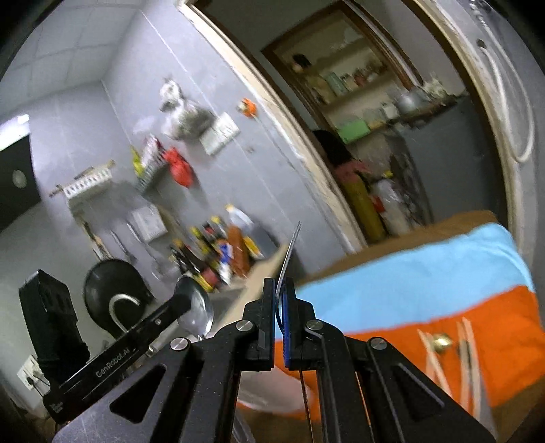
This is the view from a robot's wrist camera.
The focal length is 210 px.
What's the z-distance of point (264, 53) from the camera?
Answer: around 144.3 cm
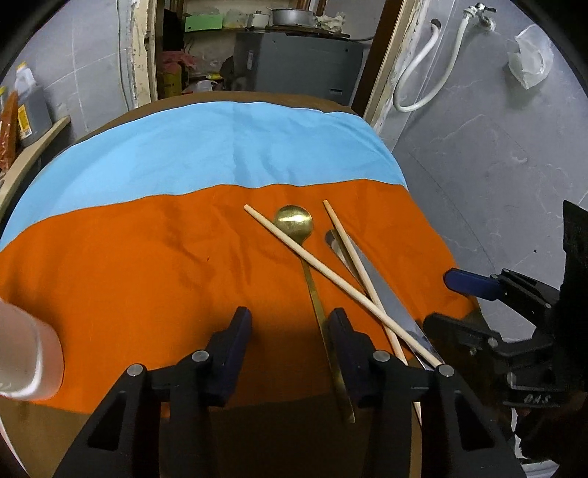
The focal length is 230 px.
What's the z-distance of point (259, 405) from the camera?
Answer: around 9.5 cm
